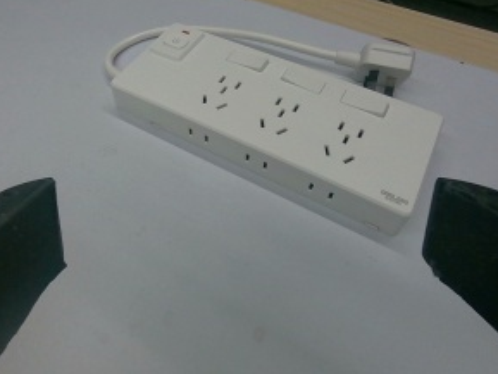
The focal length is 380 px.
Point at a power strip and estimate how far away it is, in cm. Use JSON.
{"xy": [335, 140], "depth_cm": 23.1}
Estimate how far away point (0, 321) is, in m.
0.07
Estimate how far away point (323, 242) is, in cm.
22.0
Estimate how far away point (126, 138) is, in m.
0.27
